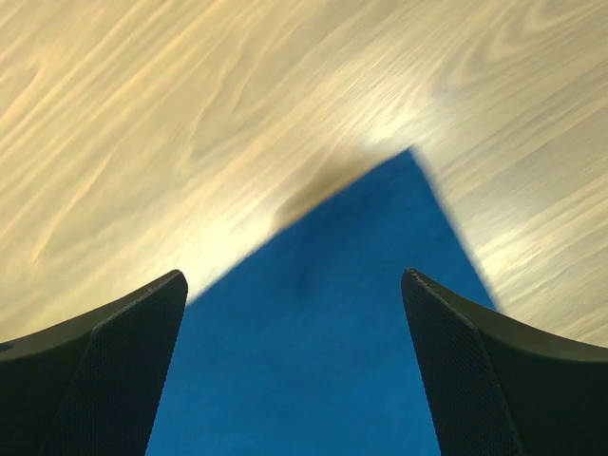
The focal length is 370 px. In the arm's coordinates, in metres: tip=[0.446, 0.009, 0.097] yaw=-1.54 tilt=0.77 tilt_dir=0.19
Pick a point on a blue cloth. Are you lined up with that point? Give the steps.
Blue cloth: pixel (294, 361)
Going straight down, the gripper lands at: (316, 247)
Gap right in the picture ≈ -0.014 m
Gap up in the picture ≈ -0.075 m
Picture right, in the arm's axes = (cos(yaw), sin(yaw)) = (cos(-1.54), sin(-1.54)) = (0.031, -1.000)
Picture up, in the arm's axes = (-sin(yaw), cos(yaw)) = (1.000, 0.031)
Move = gap right × picture right + gap up × picture up = -0.014 × (0.031, -1.000) + (-0.075) × (1.000, 0.031) = (-0.075, 0.012) m
New position = tip + move = (0.446, 0.009) + (-0.075, 0.012) = (0.371, 0.021) m
Distance to move = √((-0.075)² + 0.012²) = 0.076 m
Lined up (within 0.02 m)? 0.076 ≥ 0.02, so no
